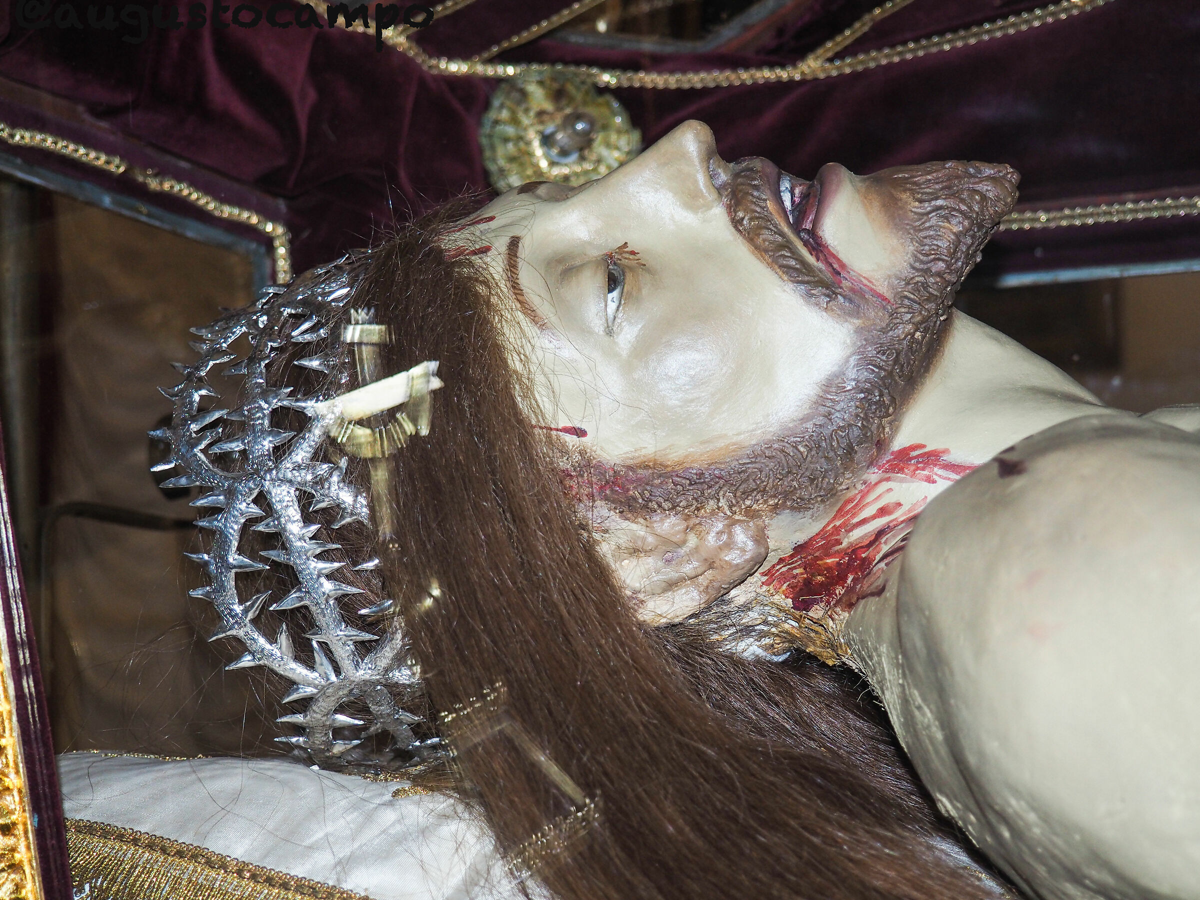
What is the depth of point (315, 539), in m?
0.745
